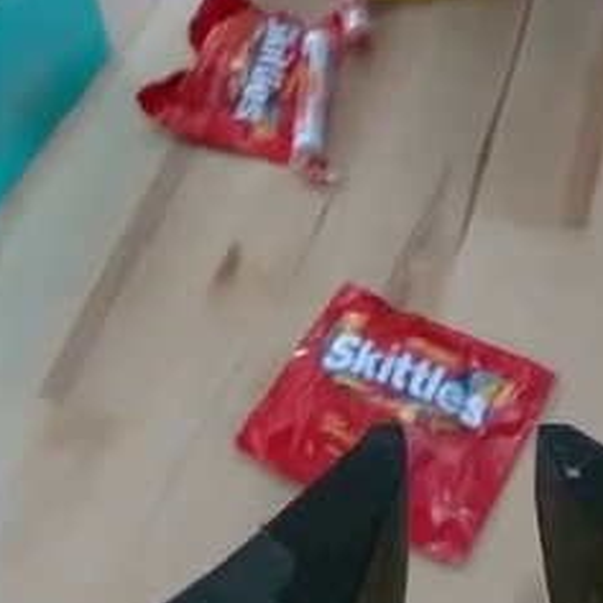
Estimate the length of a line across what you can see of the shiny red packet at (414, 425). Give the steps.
Actual size: about 8.4 cm
Edges: (287, 362), (509, 472)
Size in the image = sqrt((509 - 287)^2 + (472 - 362)^2) = 248 px
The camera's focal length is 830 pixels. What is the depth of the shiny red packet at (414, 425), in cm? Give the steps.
Distance = focal length * actual size / size in the image = 830 * 8.4 / 248 = 28.1 cm
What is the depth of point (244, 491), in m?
0.267
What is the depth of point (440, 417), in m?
0.269
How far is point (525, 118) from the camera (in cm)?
34.0
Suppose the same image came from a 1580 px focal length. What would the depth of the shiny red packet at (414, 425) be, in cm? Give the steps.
Distance = focal length * actual size / size in the image = 1580 * 8.4 / 248 = 53.5 cm
